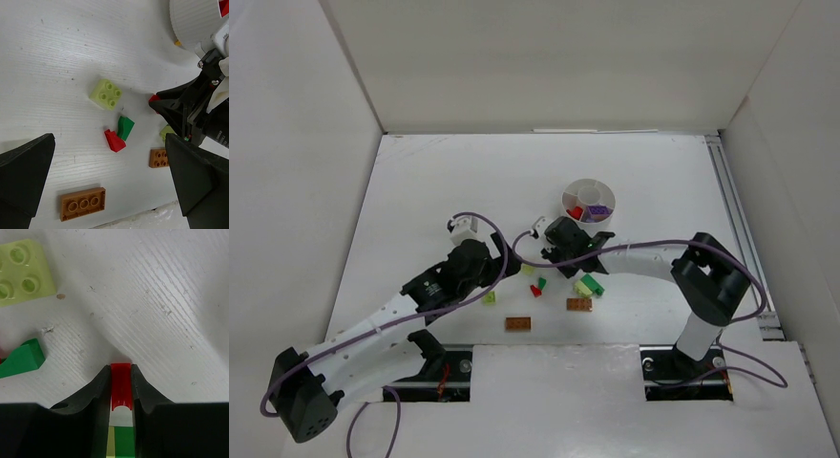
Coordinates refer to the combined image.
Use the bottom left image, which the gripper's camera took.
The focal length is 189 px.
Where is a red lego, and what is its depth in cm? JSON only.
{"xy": [120, 393], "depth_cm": 14.3}
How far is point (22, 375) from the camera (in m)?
0.15
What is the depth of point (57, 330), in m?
0.14
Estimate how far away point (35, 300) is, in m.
0.13
